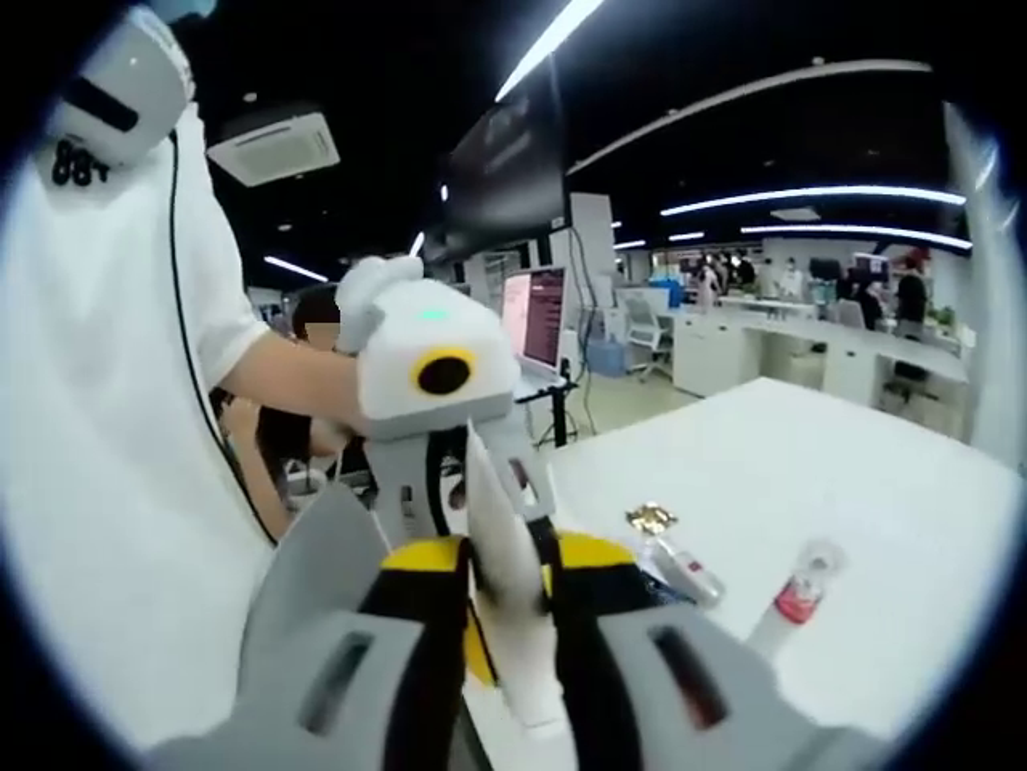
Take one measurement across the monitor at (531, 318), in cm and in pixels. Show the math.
Real size ≈ 21.8 cm
Edges: (530, 361), (534, 269)
Size in pixels = sqrt((534 - 530)^2 + (361 - 269)^2) = 92 px
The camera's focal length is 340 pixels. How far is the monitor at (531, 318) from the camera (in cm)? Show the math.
Distance from the camera = focal length * real size / size in pixels = 340 * 21.8 / 92 = 80.6 cm
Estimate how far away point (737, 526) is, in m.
0.372
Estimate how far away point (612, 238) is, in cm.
463.1
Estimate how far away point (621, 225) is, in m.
4.993
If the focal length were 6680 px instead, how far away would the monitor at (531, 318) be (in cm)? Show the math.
Distance from the camera = focal length * real size / size in pixels = 6680 * 21.8 / 92 = 1582.9 cm
